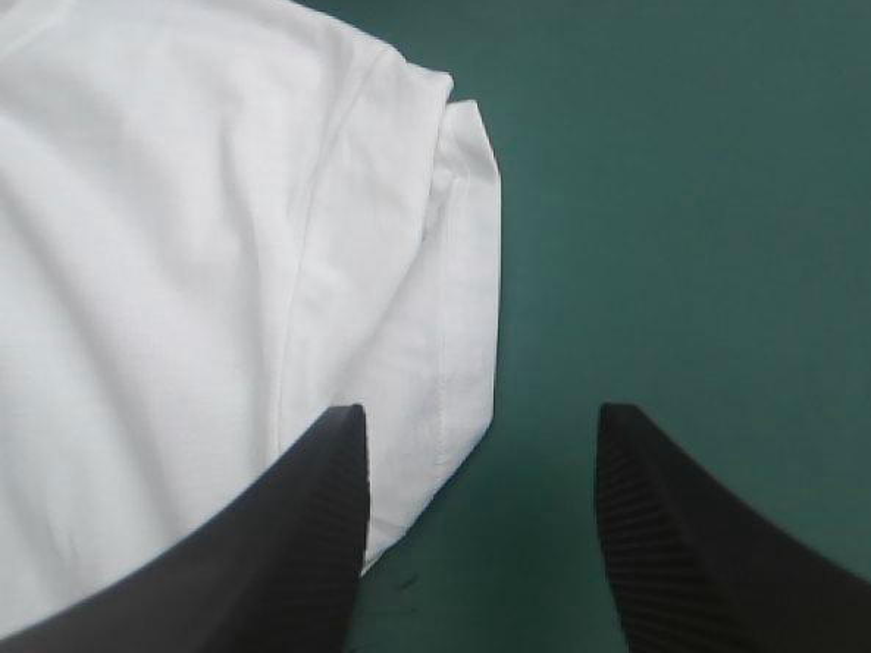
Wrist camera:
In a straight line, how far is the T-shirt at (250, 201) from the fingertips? 23.6 centimetres
